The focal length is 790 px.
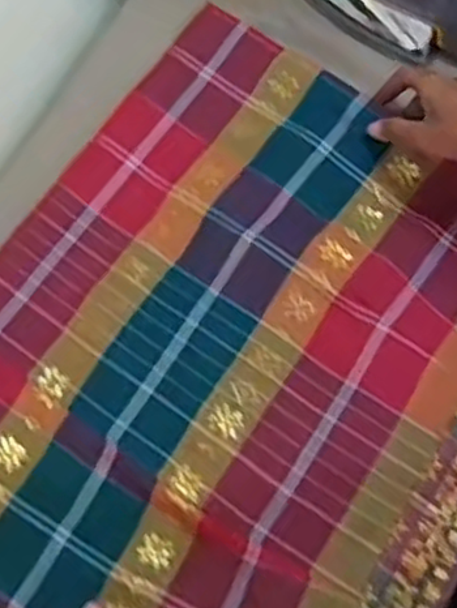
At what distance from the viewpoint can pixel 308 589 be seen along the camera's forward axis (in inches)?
23.69

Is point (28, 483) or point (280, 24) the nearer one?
point (28, 483)

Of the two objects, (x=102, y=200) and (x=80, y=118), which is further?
(x=80, y=118)

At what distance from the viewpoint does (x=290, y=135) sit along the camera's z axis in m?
0.672

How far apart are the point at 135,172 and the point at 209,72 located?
112mm

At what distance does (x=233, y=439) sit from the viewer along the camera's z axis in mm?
620

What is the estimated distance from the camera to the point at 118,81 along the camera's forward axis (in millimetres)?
820

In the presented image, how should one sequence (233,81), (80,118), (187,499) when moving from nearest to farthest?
(187,499) → (233,81) → (80,118)

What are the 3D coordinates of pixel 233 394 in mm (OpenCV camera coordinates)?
(4, 67, 626)

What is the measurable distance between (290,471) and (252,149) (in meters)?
0.262

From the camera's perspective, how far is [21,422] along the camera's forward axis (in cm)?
63.8

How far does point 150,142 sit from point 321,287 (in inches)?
7.75

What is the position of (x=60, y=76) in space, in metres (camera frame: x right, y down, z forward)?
(-0.174, -0.237, 0.806)

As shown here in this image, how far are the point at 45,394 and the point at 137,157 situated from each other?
20.9cm

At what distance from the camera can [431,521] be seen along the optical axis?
1.974ft

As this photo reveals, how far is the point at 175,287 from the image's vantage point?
2.112ft

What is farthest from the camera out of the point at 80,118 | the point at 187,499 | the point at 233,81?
the point at 80,118

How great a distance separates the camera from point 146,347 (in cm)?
64.0

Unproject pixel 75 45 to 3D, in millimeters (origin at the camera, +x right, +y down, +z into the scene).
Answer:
(-158, -267, 795)

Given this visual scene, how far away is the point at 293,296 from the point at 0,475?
0.837 feet

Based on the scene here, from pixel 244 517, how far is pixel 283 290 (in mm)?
170

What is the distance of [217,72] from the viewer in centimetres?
68.6
